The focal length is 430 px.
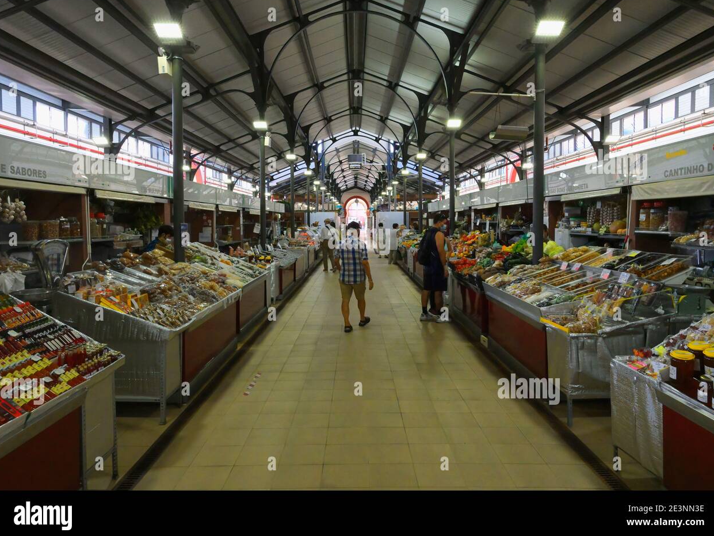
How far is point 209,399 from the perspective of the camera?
4.10m

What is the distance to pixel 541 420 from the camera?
3604 mm

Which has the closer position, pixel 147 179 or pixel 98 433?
pixel 98 433

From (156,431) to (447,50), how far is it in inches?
419

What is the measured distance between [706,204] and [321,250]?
43.6 feet

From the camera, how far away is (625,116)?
1229cm

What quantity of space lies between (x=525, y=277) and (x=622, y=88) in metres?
7.24

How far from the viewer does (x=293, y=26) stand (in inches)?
412

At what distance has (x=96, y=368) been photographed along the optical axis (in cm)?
262

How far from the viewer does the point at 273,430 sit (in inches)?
136

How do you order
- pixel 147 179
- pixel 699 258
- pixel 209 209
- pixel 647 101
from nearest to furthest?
pixel 699 258 < pixel 147 179 < pixel 209 209 < pixel 647 101

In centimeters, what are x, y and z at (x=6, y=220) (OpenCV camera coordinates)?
(-316, -43, 391)

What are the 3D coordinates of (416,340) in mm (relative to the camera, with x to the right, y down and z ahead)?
(854, 1037, 6171)

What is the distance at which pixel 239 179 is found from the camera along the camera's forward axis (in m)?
27.2

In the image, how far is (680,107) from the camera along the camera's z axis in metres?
10.3

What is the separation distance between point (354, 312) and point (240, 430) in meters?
4.79

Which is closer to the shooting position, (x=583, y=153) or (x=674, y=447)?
(x=674, y=447)

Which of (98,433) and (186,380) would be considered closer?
(98,433)

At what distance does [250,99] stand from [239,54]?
3587 mm

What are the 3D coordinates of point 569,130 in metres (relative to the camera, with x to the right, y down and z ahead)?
(7.88, -5.08, 16.00)

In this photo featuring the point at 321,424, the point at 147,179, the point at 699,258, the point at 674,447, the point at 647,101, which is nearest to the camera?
the point at 674,447

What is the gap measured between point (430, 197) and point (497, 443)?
1629 inches

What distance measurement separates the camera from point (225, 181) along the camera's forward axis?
1086 inches
